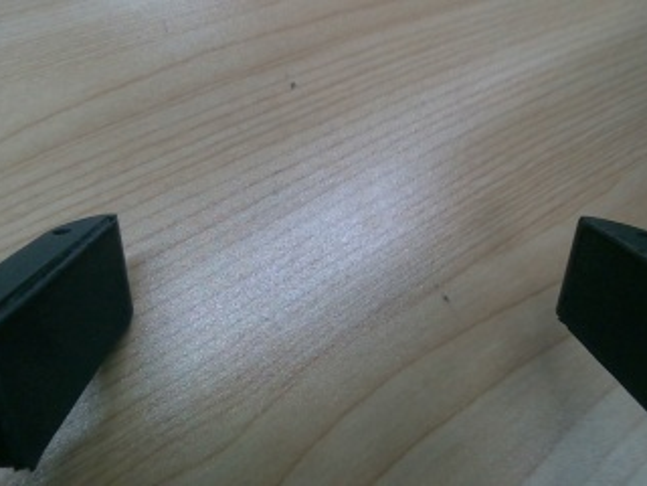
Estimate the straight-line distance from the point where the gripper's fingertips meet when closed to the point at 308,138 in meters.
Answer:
0.026

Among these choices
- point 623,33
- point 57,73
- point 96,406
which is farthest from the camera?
point 623,33

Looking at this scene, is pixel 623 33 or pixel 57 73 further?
pixel 623 33

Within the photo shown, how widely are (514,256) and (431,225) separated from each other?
23 millimetres

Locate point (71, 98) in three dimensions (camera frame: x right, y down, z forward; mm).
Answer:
(-64, -37, 111)

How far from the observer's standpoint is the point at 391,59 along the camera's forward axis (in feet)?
0.430

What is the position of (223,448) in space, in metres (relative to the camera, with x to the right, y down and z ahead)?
(-0.020, 0.041, 0.088)

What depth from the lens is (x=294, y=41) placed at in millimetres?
128

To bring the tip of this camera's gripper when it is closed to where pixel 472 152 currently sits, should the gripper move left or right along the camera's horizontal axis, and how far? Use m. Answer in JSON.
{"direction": "right", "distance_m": 0.038}

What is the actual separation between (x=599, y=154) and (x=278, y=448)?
4.73 inches

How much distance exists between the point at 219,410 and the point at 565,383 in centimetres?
7.9

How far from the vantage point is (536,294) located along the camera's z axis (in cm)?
11.0

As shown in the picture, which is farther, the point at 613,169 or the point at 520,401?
the point at 613,169

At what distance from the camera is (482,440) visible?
0.314ft

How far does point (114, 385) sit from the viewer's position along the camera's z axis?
0.089 m

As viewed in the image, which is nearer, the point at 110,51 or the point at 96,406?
the point at 96,406

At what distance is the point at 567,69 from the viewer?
140 millimetres

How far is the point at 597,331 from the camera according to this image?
83mm

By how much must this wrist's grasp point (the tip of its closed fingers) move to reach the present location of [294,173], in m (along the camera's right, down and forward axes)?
(-0.011, -0.013, 0.005)

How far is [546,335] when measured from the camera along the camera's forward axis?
0.350 feet

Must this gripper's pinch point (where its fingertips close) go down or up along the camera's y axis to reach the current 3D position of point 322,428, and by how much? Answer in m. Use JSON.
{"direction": "down", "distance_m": 0.043}

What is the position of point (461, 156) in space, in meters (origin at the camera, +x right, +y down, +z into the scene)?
(0.038, -0.024, 0.122)

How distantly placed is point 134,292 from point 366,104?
7.9cm

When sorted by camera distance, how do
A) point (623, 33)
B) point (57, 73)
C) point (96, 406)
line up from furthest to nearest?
1. point (623, 33)
2. point (57, 73)
3. point (96, 406)

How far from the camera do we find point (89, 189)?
103 mm

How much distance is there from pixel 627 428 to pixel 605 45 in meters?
0.121
